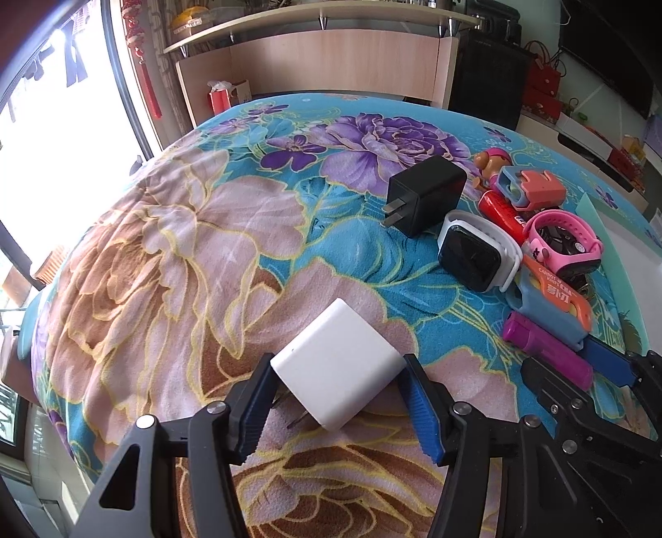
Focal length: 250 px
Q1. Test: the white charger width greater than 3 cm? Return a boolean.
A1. true

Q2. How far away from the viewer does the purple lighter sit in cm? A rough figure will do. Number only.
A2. 11

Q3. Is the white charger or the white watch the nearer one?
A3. white charger

